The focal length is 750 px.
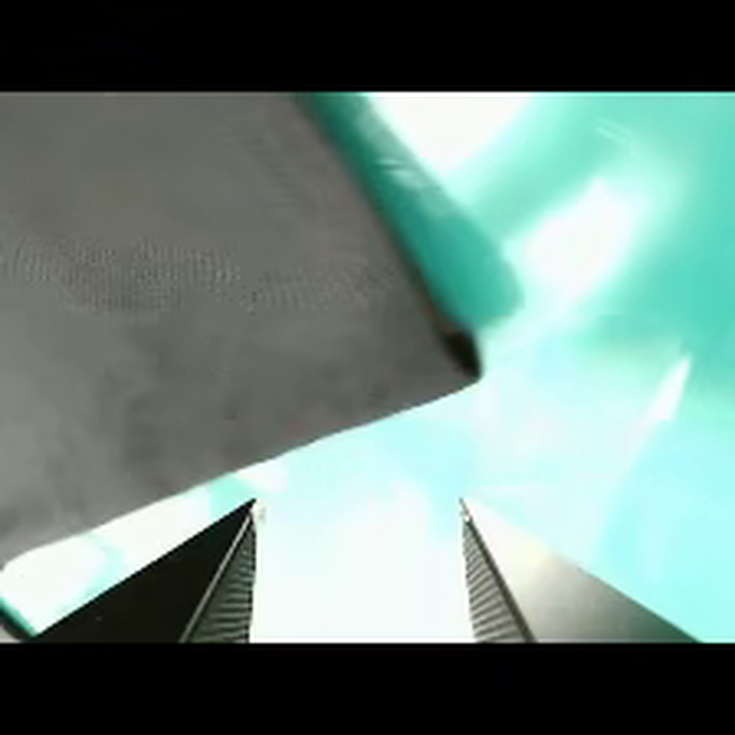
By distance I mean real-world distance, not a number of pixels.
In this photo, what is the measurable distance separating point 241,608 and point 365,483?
0.088 meters

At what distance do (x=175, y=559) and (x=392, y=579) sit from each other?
0.142m

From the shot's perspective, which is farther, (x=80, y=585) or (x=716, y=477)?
(x=80, y=585)

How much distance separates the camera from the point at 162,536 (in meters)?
0.309

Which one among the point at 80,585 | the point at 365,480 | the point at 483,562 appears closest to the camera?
the point at 483,562

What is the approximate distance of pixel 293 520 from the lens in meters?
0.259

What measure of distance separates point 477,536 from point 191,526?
0.512 feet

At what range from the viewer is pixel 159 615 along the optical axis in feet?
0.363

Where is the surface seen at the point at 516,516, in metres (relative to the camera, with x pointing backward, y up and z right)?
(-0.212, -0.031, 0.056)

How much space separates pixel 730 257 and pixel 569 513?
0.277ft

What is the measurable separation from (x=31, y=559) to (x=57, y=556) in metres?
0.026

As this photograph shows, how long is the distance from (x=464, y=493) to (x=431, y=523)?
0.020 m

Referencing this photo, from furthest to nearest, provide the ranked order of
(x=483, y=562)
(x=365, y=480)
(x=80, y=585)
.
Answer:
(x=80, y=585), (x=365, y=480), (x=483, y=562)

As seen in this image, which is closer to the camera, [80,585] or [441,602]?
[441,602]

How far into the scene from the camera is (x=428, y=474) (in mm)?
215

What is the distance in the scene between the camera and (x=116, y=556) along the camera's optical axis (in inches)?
13.36

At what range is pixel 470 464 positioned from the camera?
206mm

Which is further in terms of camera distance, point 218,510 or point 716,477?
point 218,510

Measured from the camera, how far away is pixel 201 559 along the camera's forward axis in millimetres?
132

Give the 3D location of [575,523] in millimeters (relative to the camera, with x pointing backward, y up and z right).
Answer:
(-205, -31, 70)

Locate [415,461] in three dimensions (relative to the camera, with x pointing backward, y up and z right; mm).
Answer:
(-214, -15, 27)

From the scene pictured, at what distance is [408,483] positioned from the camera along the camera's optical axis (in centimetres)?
22.2

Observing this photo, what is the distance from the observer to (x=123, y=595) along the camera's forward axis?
117 mm
